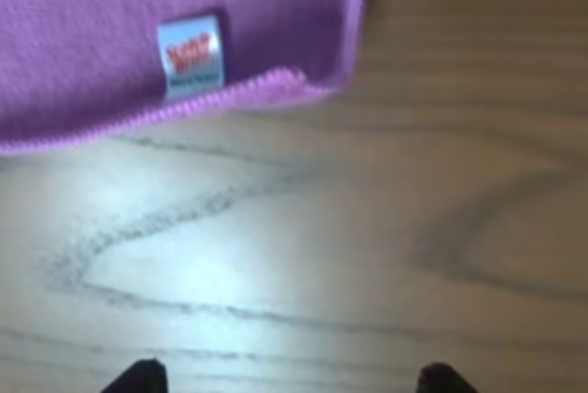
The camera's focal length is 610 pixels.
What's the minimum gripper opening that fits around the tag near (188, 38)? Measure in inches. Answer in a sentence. A gripper closing on the tag near (188, 38) needs an opening of about 0.8 in.
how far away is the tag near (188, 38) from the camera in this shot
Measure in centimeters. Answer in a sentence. In this image, the depth of the tag near (188, 38) is roughly 18.8 cm.
